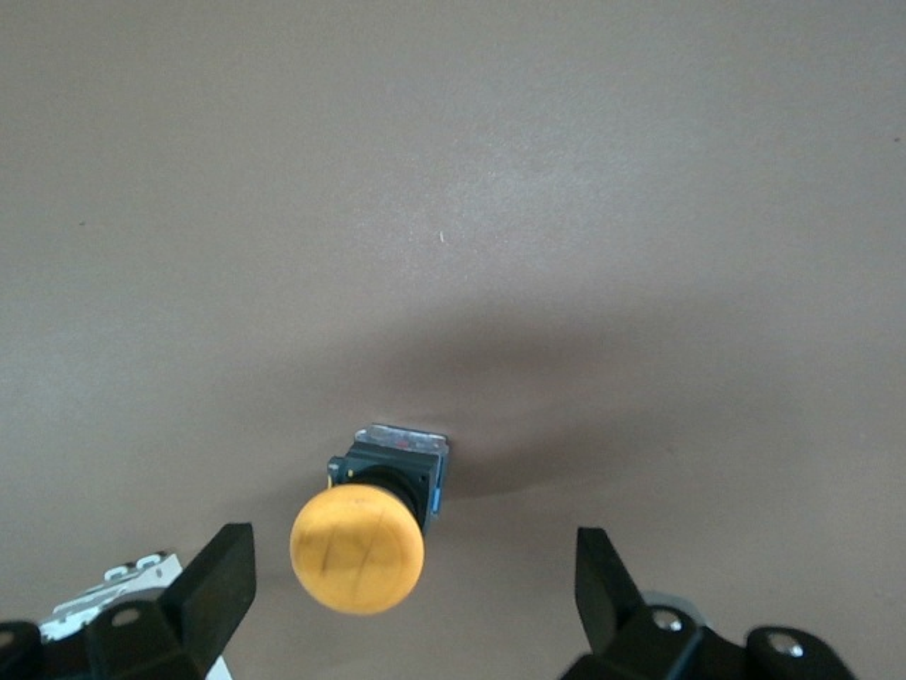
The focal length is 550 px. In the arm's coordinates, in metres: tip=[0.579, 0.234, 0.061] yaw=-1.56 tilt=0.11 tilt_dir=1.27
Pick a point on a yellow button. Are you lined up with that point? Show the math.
Yellow button: at (356, 547)
Spot straight below the gripper: (420, 541)
Gap right in the image ≈ -0.016 m
Gap up in the image ≈ 0.003 m
Image right, in the arm's axes = (cos(yaw), sin(yaw)) = (cos(-1.56), sin(-1.56)) = (0.011, -1.000)
Image up, in the arm's axes = (-sin(yaw), cos(yaw)) = (1.000, 0.011)
Move = gap right × image right + gap up × image up = -0.016 × (0.011, -1.000) + 0.003 × (1.000, 0.011) = (0.003, 0.016) m
Target = tip + move = (0.579, 0.234) + (0.003, 0.016) = (0.582, 0.250) m
Distance to move = √(0.003² + 0.016²) = 0.016 m
Lined up (within 0.02 m)? 0.016 < 0.02, so yes
